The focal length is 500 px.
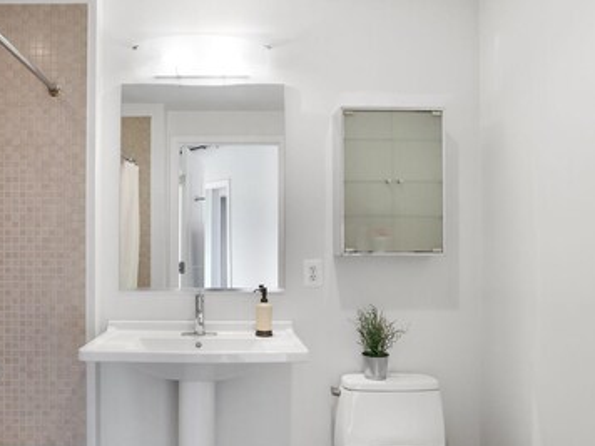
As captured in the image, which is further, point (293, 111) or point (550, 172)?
point (293, 111)

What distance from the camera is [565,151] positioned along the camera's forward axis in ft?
6.19

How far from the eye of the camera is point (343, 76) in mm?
2381

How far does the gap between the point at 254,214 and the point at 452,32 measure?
1238mm

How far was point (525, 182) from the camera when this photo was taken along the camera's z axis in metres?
2.10

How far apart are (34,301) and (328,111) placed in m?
1.58

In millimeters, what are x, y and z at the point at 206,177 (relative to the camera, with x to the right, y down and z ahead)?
(-421, -200, 2227)

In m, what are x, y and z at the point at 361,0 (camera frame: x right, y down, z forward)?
(0.28, -1.01, 2.42)

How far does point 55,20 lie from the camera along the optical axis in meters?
2.16

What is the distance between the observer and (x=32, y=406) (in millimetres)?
1985

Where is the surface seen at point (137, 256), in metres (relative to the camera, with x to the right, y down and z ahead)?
(-0.74, 0.16, 2.19)

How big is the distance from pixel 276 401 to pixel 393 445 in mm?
525

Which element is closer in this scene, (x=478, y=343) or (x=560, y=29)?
(x=560, y=29)

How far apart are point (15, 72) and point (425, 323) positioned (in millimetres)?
2155

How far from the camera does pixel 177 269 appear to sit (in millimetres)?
2203

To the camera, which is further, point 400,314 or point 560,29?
point 400,314

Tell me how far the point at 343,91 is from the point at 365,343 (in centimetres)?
116

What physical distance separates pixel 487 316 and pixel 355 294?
23.2 inches

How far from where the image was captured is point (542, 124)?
201cm

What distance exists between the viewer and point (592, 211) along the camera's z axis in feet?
5.75

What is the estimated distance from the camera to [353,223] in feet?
7.33
